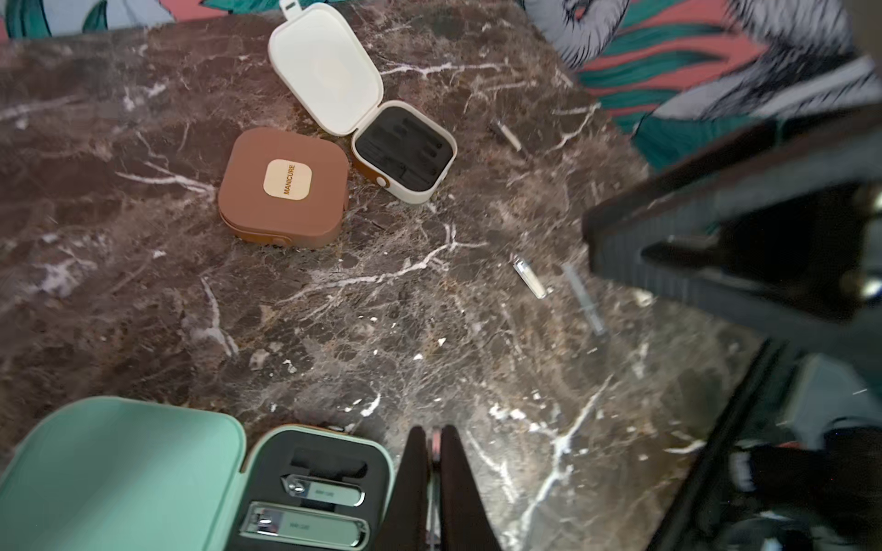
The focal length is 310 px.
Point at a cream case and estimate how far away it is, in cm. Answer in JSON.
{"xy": [402, 148], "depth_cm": 37.0}
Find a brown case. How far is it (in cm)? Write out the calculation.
Position in the image: (277, 159)
Opposite edges: (273, 243), (297, 134)
Apparent span = sqrt((297 - 273)^2 + (243 - 134)^2) = 112 px
Real span: about 11.2 cm
Depth = focal length * real span / apparent span = 310 * 11.2 / 112 = 31.0 cm
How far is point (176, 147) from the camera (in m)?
0.306
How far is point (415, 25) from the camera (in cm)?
47.9
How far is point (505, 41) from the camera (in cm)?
53.2
